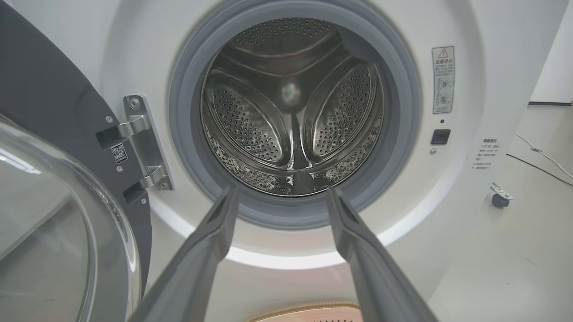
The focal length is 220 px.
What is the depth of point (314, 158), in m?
0.650
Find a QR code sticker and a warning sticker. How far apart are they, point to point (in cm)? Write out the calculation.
QR code sticker: at (119, 153), depth ≈ 23.7 cm
Warning sticker: at (443, 79), depth ≈ 22.4 cm
Difference in the image plane ≈ 35.8 cm
Depth difference = 23.7 - 22.4 = 1.3 cm
Distance = sqrt(difference in the image plane^2 + depth difference^2) = sqrt(35.8^2 + 1.3^2) = 35.8 cm
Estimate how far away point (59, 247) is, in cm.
18.6
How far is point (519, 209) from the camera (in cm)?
84.4
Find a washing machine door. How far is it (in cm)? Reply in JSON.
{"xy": [44, 112], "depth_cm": 15.2}
